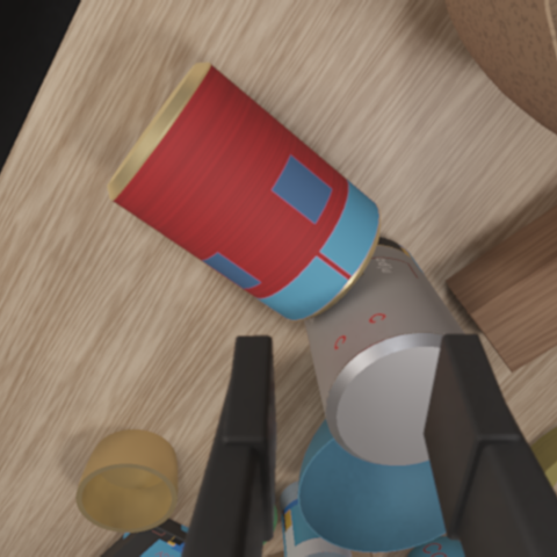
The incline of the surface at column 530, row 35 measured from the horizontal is 90°.
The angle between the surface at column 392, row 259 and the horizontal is 90°.
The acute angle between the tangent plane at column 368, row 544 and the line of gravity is 9°.
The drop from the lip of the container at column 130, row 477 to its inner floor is 3.1 centimetres.
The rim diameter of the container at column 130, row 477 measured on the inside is 5.5 centimetres.
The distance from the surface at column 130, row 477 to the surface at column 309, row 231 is 24.8 centimetres.
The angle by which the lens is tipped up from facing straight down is 28°.
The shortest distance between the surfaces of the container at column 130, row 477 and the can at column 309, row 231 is 13.9 centimetres.
